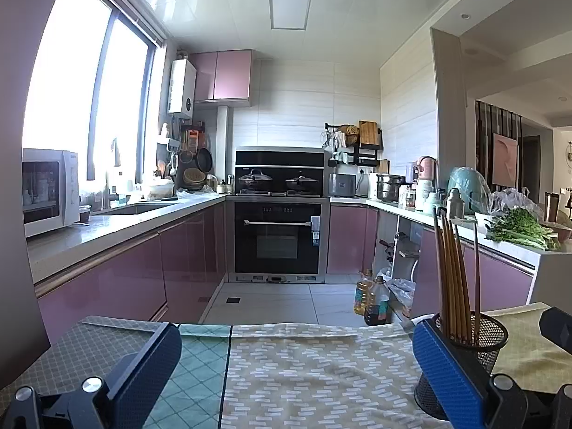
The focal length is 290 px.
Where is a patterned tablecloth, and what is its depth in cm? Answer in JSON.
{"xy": [308, 411], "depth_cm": 26.2}
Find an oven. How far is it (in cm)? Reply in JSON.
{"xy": [278, 239], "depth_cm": 252.1}
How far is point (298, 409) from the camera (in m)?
0.265
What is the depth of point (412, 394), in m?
0.279
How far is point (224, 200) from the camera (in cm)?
241.9
